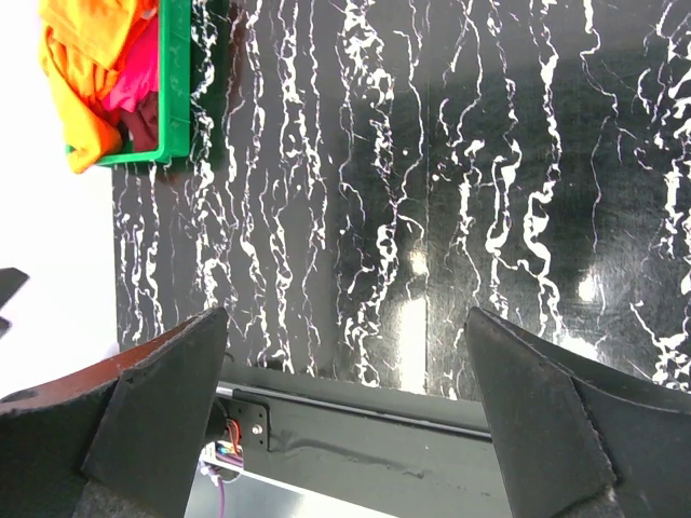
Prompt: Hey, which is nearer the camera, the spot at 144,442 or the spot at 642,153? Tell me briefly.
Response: Going with the spot at 144,442.

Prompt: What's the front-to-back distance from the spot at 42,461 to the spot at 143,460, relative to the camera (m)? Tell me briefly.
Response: by 0.029 m

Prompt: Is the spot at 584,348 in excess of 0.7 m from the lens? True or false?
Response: false

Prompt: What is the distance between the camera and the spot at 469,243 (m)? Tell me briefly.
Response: Roughly 0.473 m from the viewpoint.

